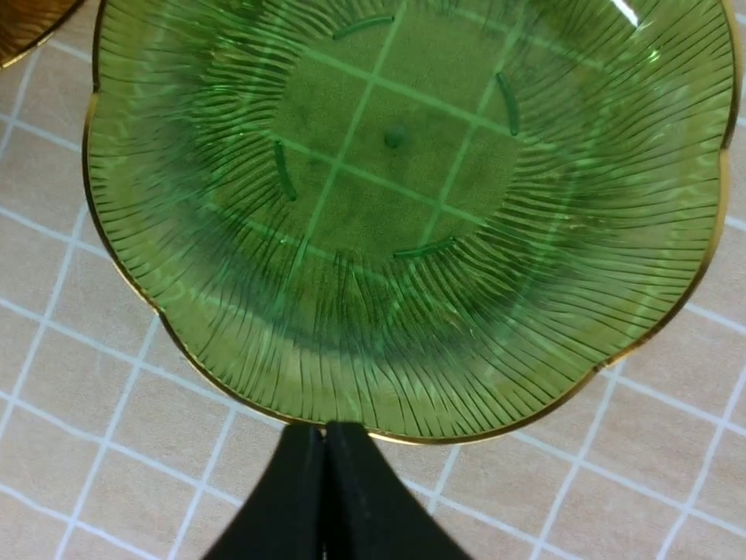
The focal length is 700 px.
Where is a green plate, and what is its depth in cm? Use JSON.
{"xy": [409, 234], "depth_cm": 31.1}
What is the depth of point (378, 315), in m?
0.312
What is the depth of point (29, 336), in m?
0.327
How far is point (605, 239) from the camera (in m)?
0.295
